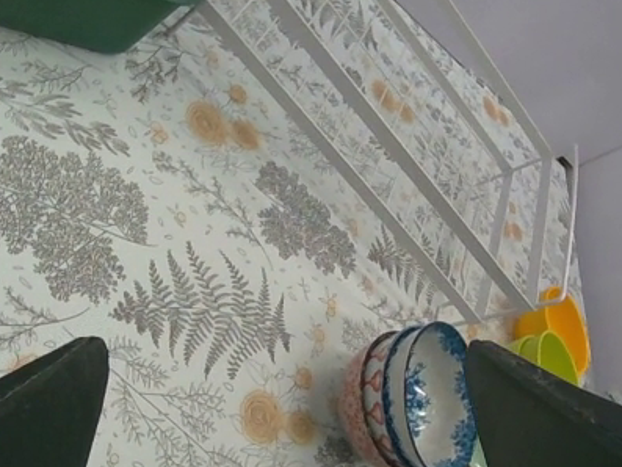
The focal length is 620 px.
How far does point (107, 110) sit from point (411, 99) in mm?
438

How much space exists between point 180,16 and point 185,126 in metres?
0.106

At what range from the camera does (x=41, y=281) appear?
0.361 m

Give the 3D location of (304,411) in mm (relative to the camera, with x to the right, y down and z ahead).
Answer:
(-5, 141, 478)

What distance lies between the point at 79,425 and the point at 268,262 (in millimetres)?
377

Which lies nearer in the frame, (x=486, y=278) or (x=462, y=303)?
(x=462, y=303)

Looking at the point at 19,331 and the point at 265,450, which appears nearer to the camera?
the point at 19,331

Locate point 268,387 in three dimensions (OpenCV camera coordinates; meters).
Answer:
(-0.032, 0.117, 0.460)

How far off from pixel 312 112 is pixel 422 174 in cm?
15.7

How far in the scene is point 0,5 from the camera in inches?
14.81

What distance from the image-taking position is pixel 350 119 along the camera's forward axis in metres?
0.663

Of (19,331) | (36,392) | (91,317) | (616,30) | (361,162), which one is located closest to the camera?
(36,392)

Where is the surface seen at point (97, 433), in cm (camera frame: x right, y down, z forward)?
(-12.7, 11.9, 35.4)

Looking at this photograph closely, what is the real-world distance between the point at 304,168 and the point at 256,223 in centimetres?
9.5

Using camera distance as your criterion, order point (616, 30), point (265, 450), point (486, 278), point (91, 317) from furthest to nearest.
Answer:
point (616, 30) > point (486, 278) > point (265, 450) > point (91, 317)

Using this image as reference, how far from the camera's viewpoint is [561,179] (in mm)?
1083

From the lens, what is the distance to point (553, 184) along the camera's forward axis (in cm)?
104.7

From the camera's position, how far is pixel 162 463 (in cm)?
37.6

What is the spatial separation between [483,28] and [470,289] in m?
0.404

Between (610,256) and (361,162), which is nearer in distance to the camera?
(361,162)

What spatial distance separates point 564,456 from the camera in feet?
0.317

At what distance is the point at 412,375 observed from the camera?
1.676 ft

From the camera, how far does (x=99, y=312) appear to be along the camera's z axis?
1.253 ft
